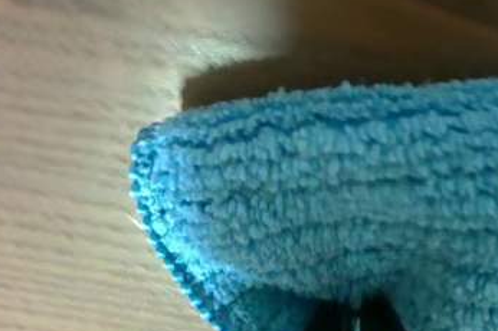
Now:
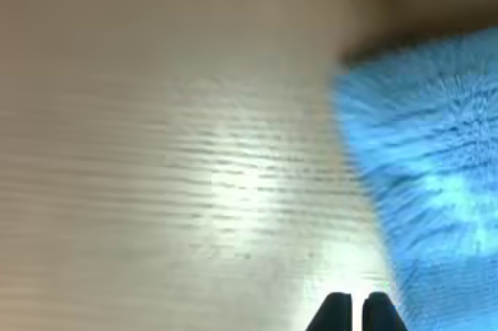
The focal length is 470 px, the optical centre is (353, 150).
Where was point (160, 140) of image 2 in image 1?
[133, 298]
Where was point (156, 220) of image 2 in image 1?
out of view
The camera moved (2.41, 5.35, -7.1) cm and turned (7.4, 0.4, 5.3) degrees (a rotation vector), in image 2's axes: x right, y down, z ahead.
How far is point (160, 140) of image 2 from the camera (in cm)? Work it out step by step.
Match in image 1: (133, 298)
Lens distortion: small
Corrected for the turn = (133, 298) rotated by (-7.4, -0.4, -5.3) degrees = (135, 390)
Parallax in y = 390 - 140 = 250 px
Pixels from centre = 390 - 150 = 240 px
Depth = (focal length · move down - pixels from centre · move ahead) / parallax = (470 · 5.35 - 240 · (-7.1)) / 250 = (2514.5 - (-1704)) / 250 = 4218.5 / 250 = 16.9 cm
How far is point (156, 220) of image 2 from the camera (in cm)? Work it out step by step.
Match in image 1: out of view, so can't triangulate
Depth by eye ≈ 17.9 cm
